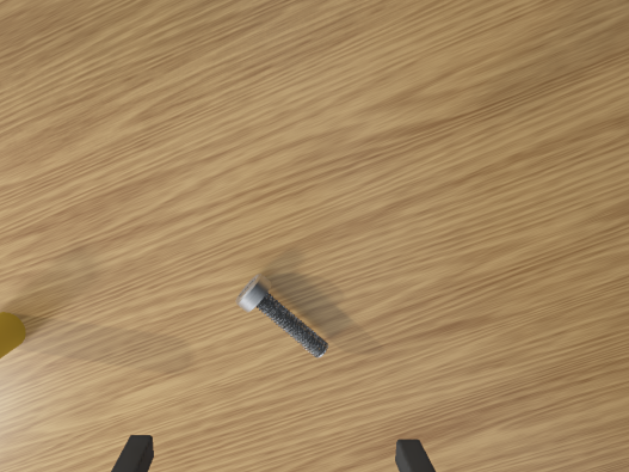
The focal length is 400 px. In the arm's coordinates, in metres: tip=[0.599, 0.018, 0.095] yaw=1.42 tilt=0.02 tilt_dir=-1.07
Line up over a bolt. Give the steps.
Bolt: at (279, 314)
Going straight down, the gripper lands at: (278, 313)
Offset right in the picture ≈ 0.001 m
Offset up in the picture ≈ -0.001 m
Picture right, in the arm's axes = (cos(yaw), sin(yaw)) = (cos(1.42), sin(1.42)) = (0.150, 0.989)
Picture up, in the arm's axes = (-sin(yaw), cos(yaw)) = (-0.989, 0.150)
Move = offset right · picture right + offset up · picture up = 0.001 · (0.150, 0.989) + (-0.001) · (-0.989, 0.150) = (0.001, 0.001) m
Target = tip + move = (0.599, 0.018) + (0.001, 0.001) = (0.600, 0.019) m
Distance to move = √(0.001² + 0.001²) = 0.001 m
Lined up before the move (within 0.02 m)? 0.001 < 0.02, so yes
